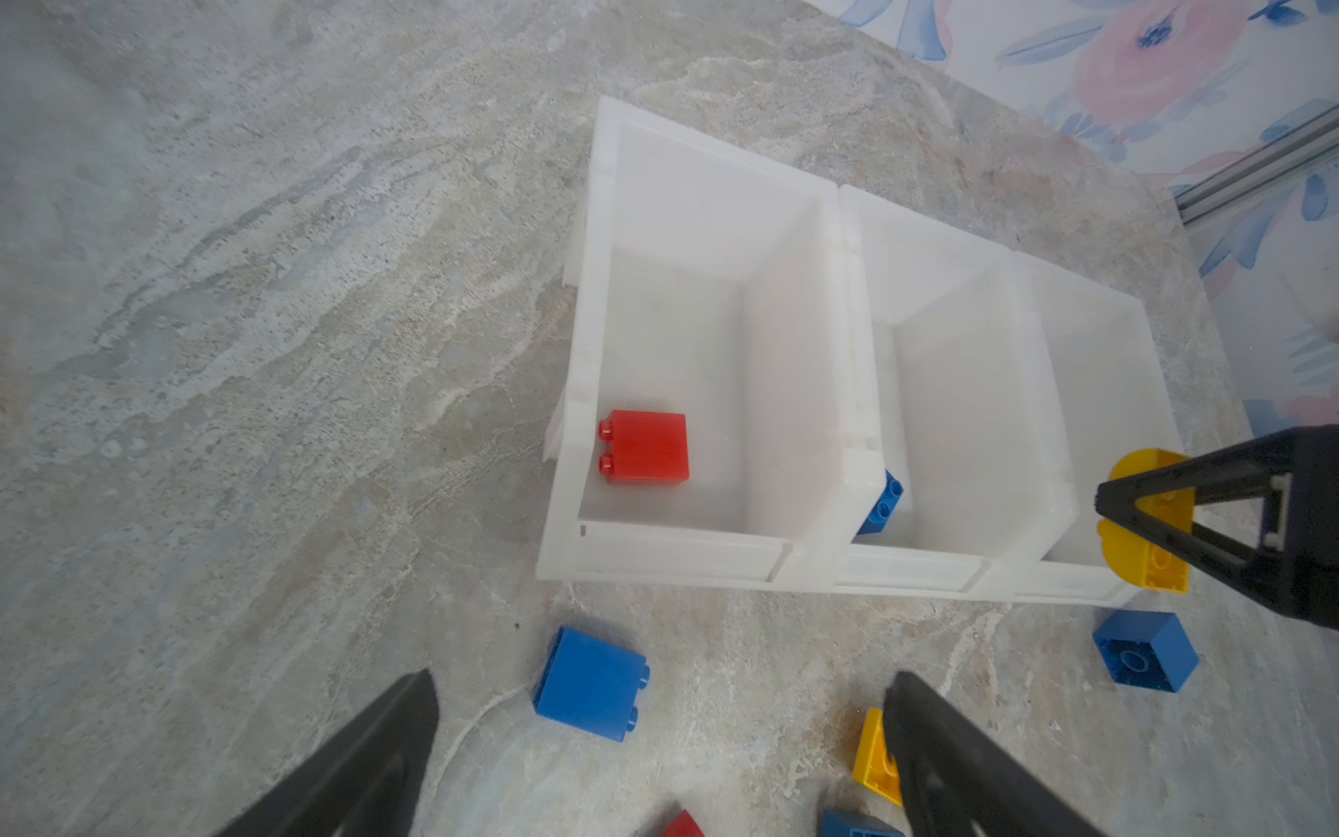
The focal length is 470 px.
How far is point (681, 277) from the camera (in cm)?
27.5
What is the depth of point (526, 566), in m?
0.209
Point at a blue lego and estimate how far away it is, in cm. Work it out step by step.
Pixel: (593, 681)
Opposite edges: (545, 668), (634, 698)
Apparent size = sqrt((634 - 545)^2 + (698 - 668)^2) = 94 px
True size ≈ 3.9 cm
Distance from the camera = focal length * true size / apparent size = 470 * 3.9 / 94 = 19.5 cm
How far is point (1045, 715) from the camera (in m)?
0.283
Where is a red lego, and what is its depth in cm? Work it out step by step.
Pixel: (648, 437)
Opposite edges: (607, 447), (687, 447)
Apparent size = 687 - 607 = 80 px
True size ≈ 3.9 cm
Distance from the camera = focal length * true size / apparent size = 470 * 3.9 / 80 = 22.9 cm
